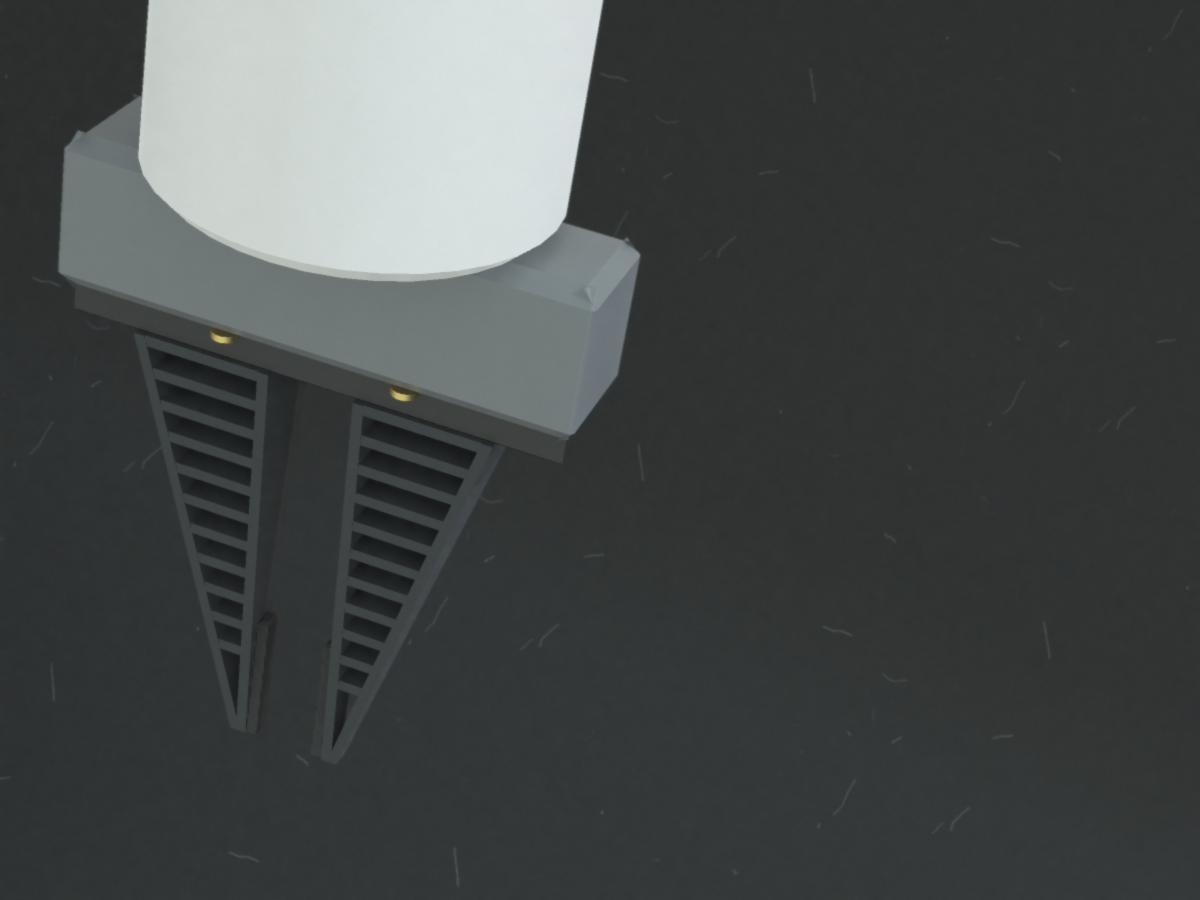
Find the depth of pixel x=619, y=674.
Answer: 1.45 m.
Q: distance between pixel x=1060, y=214 and pixel x=300, y=107?
Answer: 1.20 m.
How far is pixel x=335, y=569 from me, looking through this camera?
Answer: 1.47 m.
